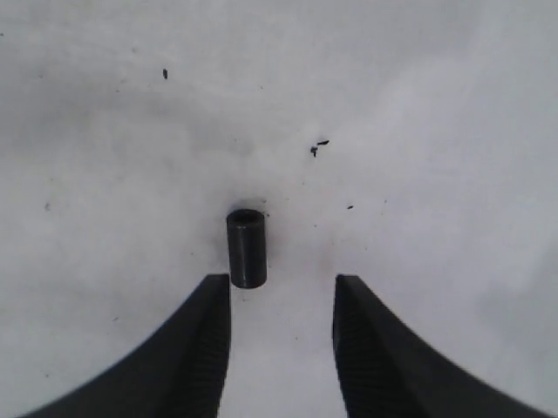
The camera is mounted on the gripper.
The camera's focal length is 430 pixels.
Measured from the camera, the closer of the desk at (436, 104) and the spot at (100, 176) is the spot at (100, 176).
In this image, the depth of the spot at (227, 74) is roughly 17.8 cm.
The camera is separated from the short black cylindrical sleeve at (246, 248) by 19.0 cm.
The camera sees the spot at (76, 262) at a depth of 18.2 cm.
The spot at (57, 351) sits 19.3 cm from the camera.
